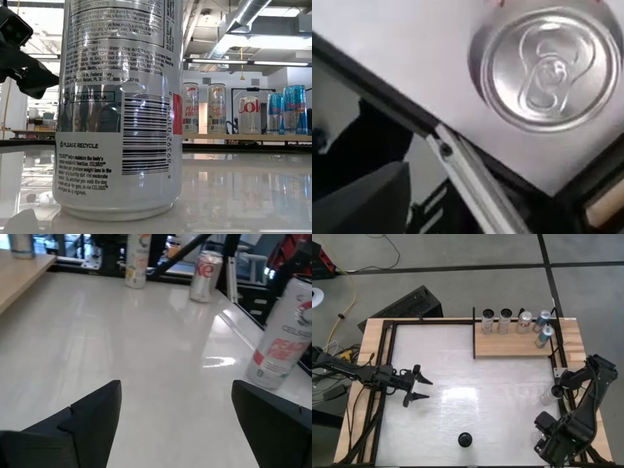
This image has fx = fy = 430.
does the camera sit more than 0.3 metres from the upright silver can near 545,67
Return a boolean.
false
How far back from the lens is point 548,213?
about 0.319 metres
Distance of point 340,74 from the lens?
about 0.292 metres
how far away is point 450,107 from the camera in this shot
about 0.296 metres
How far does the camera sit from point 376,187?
about 0.090 metres
